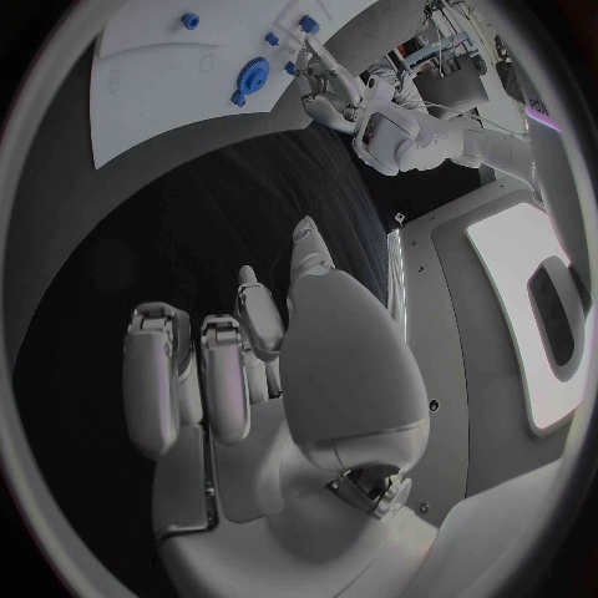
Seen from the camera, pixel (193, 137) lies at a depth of 21 cm.
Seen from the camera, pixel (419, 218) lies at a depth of 261 cm.
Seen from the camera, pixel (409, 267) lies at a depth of 214 cm.
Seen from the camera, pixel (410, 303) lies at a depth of 176 cm.
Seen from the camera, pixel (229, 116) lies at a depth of 25 cm.
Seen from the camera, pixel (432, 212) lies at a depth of 240 cm.
